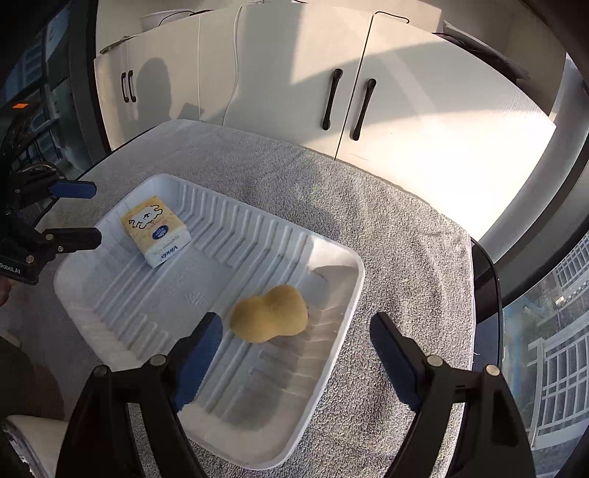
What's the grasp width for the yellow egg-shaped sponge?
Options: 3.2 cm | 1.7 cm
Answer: 3.2 cm
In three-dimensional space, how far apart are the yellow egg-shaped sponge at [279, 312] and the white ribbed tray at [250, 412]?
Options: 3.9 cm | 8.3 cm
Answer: 8.3 cm
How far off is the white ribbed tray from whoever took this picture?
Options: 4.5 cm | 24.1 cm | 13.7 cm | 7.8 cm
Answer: 13.7 cm
